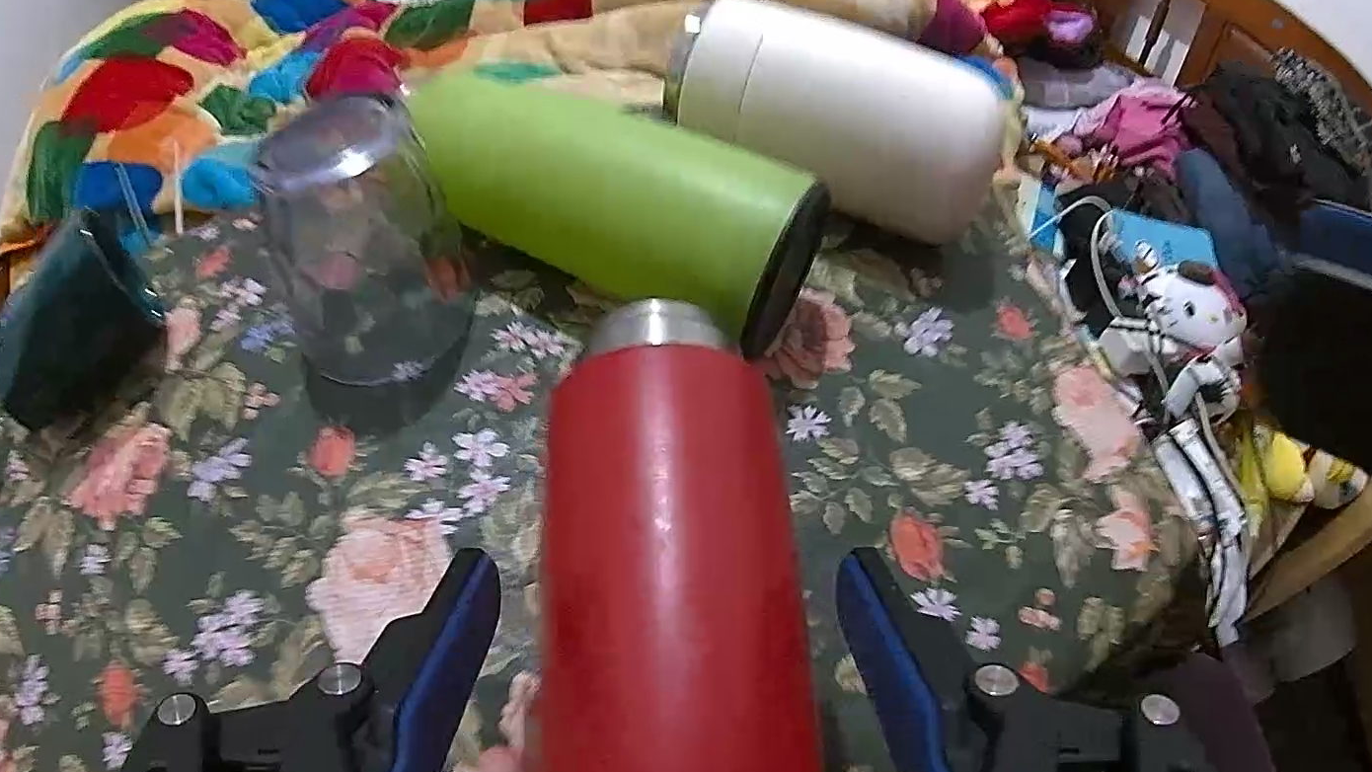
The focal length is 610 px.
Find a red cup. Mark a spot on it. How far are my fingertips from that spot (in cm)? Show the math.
Where the fingertips would meet: pixel (669, 562), depth ≈ 13.1 cm
Red cup: pixel (679, 588), depth ≈ 10.7 cm
Forward = object depth − fingertip depth = 10.7 − 13.1 = -2.4 cm
Right of the fingertips ≈ 0.2 cm
Down from the fingertips ≈ -0.1 cm
Straight-line distance = √(forward² + right² + down²) = √((-2.4)² + 0.2² + (-0.1)²) = 2.4 cm
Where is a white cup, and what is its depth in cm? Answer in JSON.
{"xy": [847, 115], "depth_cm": 21.3}
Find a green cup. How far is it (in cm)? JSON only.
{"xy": [620, 203], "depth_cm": 18.5}
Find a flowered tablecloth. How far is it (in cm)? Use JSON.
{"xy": [176, 519], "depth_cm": 16.2}
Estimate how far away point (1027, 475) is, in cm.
19.8
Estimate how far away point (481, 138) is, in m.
0.199
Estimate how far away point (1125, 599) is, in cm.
17.1
